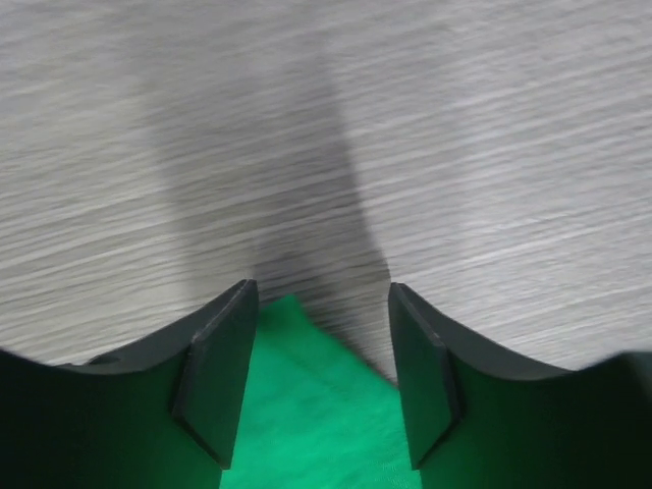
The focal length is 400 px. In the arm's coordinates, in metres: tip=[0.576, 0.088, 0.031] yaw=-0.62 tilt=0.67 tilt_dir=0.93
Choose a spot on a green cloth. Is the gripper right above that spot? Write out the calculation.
Green cloth: at (322, 418)
Where the gripper would land: (320, 286)
Offset right in the image: about 0.001 m
Offset up in the image: about -0.058 m
Image right, in the arm's axes = (cos(yaw), sin(yaw)) = (cos(-0.62), sin(-0.62)) = (0.814, -0.581)
Image up, in the arm's axes = (-sin(yaw), cos(yaw)) = (0.581, 0.814)
Move = offset right * image right + offset up * image up = 0.001 * (0.814, -0.581) + (-0.058) * (0.581, 0.814) = (-0.033, -0.048) m
Target = tip + move = (0.576, 0.088) + (-0.033, -0.048) = (0.543, 0.040) m
Distance to move = sqrt((-0.033)^2 + (-0.048)^2) = 0.058 m
Lined up (within 0.02 m)? 0.058 >= 0.02, so no
